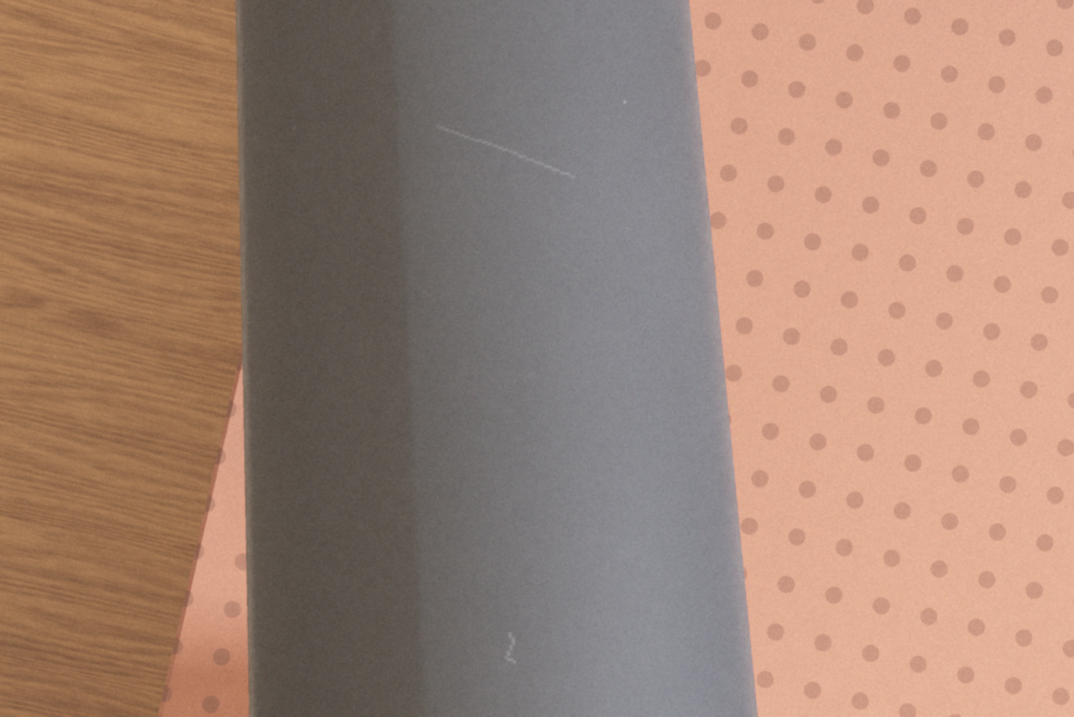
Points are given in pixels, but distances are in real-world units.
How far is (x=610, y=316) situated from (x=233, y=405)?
2.261ft

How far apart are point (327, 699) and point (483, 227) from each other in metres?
0.074

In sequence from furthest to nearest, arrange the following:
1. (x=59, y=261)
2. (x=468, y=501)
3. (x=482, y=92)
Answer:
(x=59, y=261)
(x=482, y=92)
(x=468, y=501)

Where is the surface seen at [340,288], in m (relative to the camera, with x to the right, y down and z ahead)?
(-0.030, -0.011, 0.404)

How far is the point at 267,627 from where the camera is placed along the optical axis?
1.307ft

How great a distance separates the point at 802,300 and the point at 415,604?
71.1 cm

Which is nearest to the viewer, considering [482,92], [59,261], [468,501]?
[468,501]

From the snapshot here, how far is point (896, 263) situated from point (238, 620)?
30.0cm

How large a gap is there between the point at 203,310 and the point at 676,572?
1.359 meters

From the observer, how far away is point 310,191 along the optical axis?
0.413 meters

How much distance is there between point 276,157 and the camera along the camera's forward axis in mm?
424

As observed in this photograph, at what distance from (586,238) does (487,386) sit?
0.030 metres

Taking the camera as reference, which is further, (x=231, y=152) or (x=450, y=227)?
(x=231, y=152)

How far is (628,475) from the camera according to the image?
0.392 m

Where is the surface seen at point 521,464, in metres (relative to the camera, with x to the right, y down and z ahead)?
(-0.002, 0.015, 0.386)

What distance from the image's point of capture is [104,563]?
1725 mm

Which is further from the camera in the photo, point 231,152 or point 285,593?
point 231,152

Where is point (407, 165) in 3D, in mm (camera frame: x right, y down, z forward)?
(-20, -29, 406)

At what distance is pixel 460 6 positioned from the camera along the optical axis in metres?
0.417

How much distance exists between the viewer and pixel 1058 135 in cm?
107.8

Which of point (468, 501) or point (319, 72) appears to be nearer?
point (468, 501)

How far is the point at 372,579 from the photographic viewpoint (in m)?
0.384

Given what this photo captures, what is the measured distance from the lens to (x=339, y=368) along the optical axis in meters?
0.400
